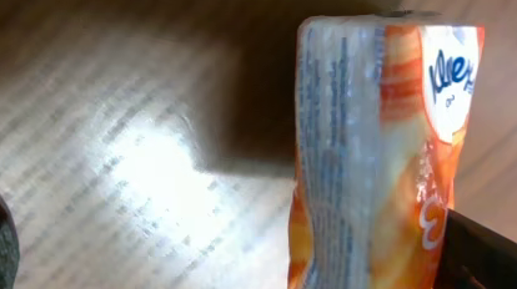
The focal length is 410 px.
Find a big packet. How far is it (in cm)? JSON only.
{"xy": [387, 69], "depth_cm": 7.6}
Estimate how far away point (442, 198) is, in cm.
8.1
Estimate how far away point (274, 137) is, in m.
0.12
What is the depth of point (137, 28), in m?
0.09
